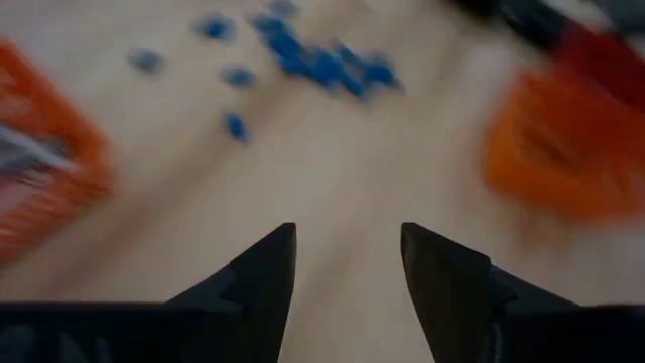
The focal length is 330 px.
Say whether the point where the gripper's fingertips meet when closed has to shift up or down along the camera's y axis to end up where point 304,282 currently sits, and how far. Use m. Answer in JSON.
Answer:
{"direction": "down", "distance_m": 0.051}

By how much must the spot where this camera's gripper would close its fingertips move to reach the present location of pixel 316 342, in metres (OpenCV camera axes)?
(-0.015, 0.087, 0.109)

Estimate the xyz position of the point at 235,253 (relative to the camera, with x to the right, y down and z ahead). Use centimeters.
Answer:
(-6.4, 4.9, 23.3)

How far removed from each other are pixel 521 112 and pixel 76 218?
1.224 feet

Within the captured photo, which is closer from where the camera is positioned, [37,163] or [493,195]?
[37,163]

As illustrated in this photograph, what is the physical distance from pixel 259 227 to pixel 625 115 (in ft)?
1.175

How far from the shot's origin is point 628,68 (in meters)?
0.374

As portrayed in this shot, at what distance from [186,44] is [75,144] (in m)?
0.137

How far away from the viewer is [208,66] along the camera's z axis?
0.989 ft

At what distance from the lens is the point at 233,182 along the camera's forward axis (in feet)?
0.842

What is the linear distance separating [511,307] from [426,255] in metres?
0.029

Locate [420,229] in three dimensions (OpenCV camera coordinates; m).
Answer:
(0.029, 0.013, 0.098)

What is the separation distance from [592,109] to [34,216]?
46.6cm

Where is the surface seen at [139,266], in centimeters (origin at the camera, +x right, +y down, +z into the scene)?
(-12.3, 5.5, 21.6)

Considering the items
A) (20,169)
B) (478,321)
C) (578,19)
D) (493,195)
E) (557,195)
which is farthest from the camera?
(578,19)

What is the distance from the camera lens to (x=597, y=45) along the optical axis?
37.6 cm

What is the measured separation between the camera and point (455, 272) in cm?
7.2

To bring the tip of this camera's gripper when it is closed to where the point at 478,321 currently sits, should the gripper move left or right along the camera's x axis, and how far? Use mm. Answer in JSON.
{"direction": "right", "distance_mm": 20}

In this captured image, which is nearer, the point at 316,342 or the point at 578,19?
the point at 316,342

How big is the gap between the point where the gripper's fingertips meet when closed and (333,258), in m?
0.142

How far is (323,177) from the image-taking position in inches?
10.84

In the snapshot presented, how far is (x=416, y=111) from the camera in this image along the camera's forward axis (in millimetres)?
333

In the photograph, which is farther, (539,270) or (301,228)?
(539,270)

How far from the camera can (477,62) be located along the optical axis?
1.285ft

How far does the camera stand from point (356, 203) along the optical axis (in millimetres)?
271

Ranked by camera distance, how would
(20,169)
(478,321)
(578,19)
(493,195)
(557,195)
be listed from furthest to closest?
(578,19), (493,195), (557,195), (20,169), (478,321)

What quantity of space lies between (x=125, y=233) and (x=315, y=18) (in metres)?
0.290
